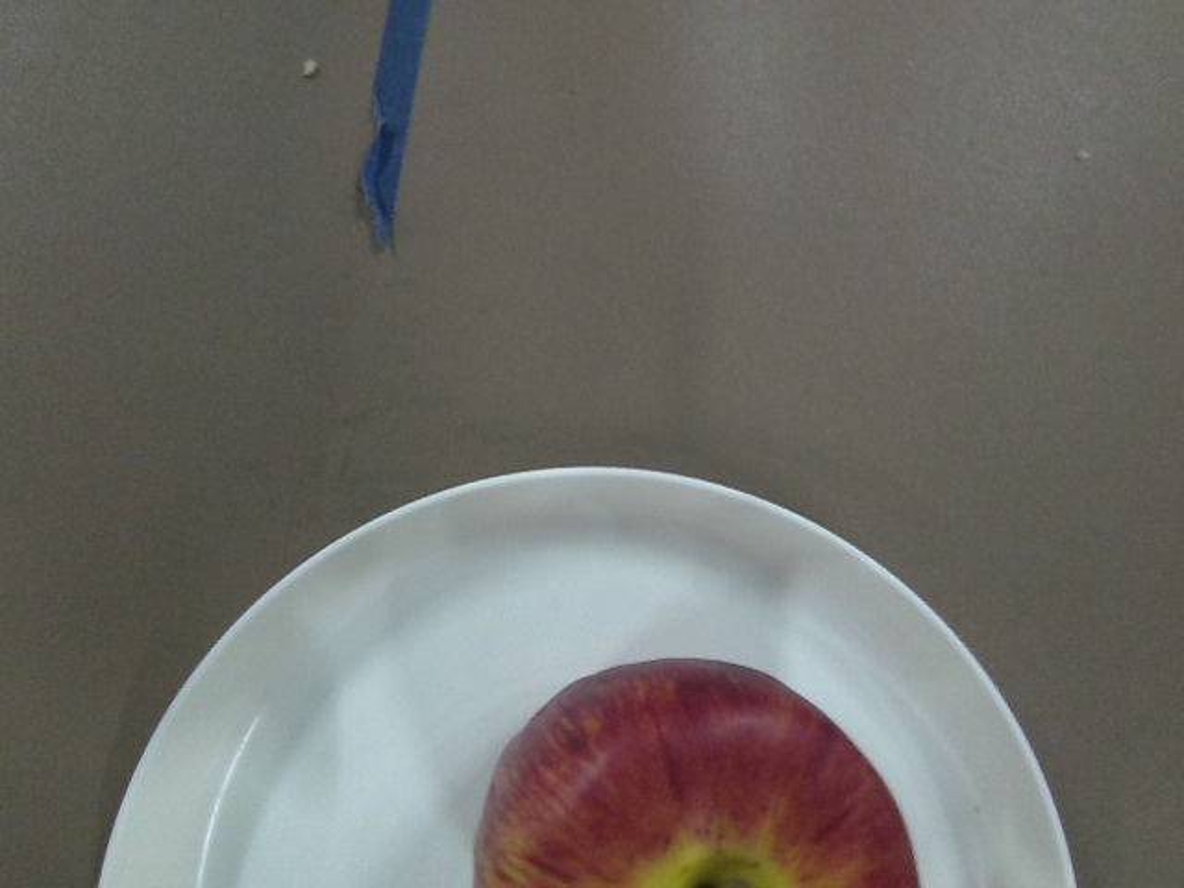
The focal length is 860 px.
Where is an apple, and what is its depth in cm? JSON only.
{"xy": [696, 787], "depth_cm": 12.6}
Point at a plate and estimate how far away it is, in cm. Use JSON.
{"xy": [370, 685], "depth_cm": 17.6}
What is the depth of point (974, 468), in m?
0.192
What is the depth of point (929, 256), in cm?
19.8
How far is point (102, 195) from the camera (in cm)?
19.5
